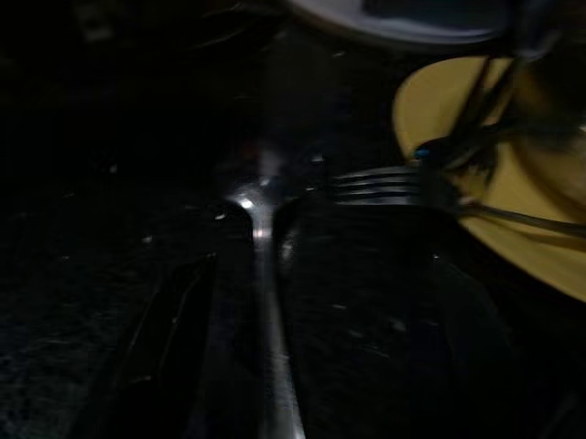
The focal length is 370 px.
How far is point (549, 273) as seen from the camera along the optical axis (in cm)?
14.3

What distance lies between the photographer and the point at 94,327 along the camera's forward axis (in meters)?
0.125

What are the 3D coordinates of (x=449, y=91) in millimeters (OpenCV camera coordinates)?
(100, -76, 237)

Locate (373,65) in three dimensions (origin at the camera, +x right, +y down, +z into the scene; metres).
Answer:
(0.060, -0.108, 0.277)

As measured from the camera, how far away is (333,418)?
114 millimetres

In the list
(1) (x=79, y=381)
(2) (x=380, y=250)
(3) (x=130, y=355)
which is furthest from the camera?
(2) (x=380, y=250)

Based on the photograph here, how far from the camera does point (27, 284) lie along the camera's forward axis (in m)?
0.132

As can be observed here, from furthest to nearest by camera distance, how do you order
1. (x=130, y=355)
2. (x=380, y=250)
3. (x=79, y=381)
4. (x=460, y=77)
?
(x=460, y=77), (x=380, y=250), (x=79, y=381), (x=130, y=355)

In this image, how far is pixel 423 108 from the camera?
21.4 centimetres

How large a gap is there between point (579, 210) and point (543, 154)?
0.033 m

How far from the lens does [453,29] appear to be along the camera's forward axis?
0.304 metres

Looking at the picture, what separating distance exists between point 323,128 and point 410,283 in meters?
0.105

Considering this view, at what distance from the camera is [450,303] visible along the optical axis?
91mm

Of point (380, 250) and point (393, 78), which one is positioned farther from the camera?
point (393, 78)

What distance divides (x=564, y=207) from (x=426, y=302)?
3.99 inches

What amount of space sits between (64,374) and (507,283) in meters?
0.167

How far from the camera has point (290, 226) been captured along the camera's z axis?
16.2cm

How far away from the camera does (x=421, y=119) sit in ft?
0.676

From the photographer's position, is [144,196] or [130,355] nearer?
[130,355]

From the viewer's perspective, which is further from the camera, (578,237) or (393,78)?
(393,78)

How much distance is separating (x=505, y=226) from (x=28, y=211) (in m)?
0.205

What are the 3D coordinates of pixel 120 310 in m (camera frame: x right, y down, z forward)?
(-0.061, 0.035, 0.130)
